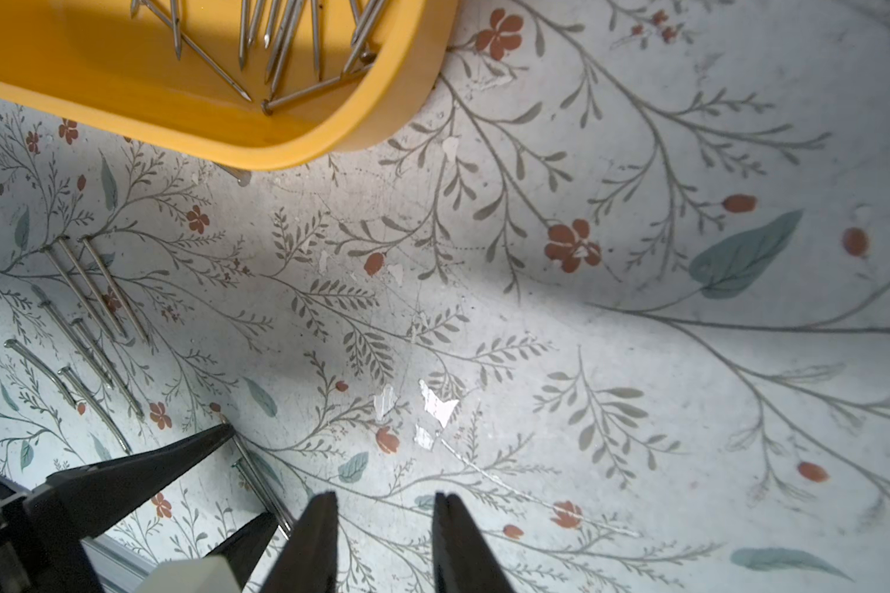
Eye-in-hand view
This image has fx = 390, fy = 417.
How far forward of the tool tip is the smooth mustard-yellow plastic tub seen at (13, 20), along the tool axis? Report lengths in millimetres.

around 168 millimetres

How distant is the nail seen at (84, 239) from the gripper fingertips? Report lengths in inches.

around 10.0 inches

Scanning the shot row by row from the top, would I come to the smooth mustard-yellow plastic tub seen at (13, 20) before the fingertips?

yes

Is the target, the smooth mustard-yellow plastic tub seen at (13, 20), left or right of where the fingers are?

left

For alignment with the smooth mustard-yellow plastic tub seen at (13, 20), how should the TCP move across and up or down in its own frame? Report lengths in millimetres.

190 millimetres to the left, 113 millimetres up

